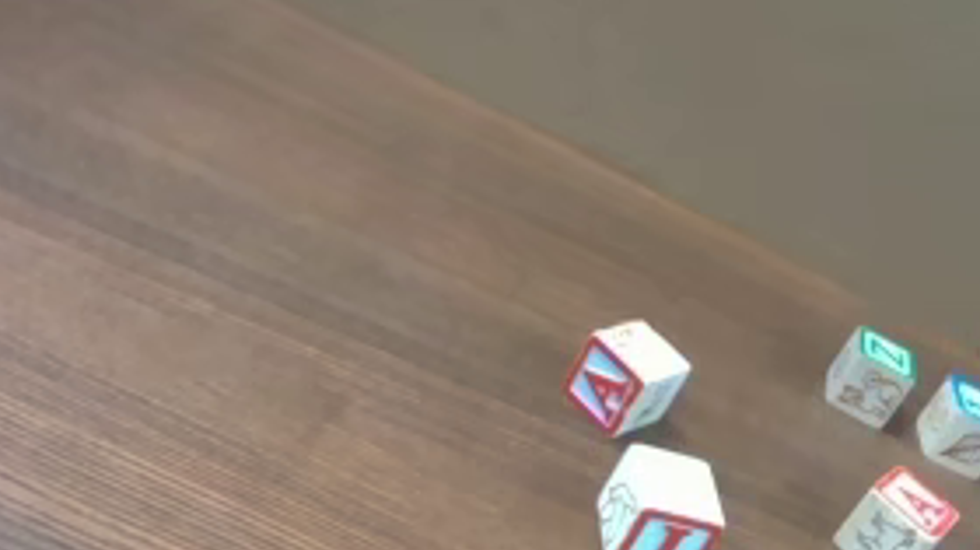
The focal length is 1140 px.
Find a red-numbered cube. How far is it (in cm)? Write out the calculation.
Location: (656, 499)
Endpoints: (600, 513), (719, 513)
Size in pixels = 719 − 600 = 119 px
Real size ≈ 3.9 cm
Distance from the camera = focal length × real size / size in pixels = 1140 × 3.9 / 119 = 37.4 cm
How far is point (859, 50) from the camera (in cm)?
58.5
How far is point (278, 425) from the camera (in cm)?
34.8
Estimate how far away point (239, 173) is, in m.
0.457
